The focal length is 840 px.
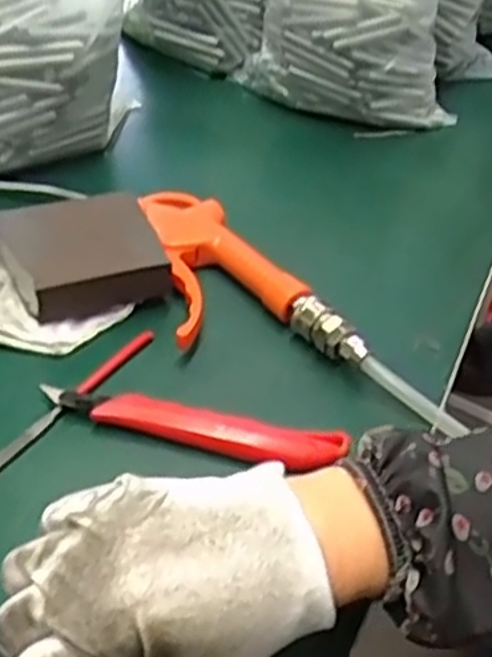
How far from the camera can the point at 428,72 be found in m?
0.657

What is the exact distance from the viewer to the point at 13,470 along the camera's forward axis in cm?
39.8

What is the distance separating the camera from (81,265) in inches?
18.02

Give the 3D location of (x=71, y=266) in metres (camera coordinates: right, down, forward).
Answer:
(-0.092, -0.032, 0.456)

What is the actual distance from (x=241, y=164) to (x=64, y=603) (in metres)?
0.457

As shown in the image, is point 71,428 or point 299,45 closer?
point 71,428

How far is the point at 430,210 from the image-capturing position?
24.98 inches

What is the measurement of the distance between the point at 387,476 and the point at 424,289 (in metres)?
0.362

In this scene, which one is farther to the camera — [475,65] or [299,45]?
[475,65]

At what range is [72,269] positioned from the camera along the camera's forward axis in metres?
0.454

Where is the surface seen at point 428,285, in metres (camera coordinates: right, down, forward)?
(0.142, -0.033, 0.645)

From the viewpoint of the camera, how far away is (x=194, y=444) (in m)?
0.405

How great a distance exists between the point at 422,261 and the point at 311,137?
129 mm

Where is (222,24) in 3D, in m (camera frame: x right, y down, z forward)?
(-0.017, -0.242, 0.688)

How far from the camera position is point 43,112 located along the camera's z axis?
0.548m

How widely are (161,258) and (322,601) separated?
0.809 feet

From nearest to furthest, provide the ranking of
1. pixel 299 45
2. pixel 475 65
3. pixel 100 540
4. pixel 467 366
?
pixel 100 540 → pixel 299 45 → pixel 475 65 → pixel 467 366

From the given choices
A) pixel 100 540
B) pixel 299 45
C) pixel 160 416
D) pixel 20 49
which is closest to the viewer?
pixel 100 540

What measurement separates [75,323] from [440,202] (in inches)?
12.26

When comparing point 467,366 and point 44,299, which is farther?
point 467,366

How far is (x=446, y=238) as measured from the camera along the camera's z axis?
633 mm

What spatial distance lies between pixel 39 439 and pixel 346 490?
17.1 cm

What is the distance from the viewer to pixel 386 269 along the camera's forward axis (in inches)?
25.78
